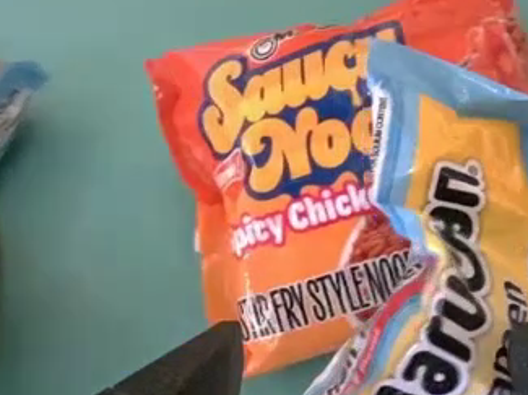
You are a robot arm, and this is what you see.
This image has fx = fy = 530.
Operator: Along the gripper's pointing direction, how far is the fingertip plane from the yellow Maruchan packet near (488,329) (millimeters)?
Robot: 7 mm.
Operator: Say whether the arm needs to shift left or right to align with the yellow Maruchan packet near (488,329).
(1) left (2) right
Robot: 2
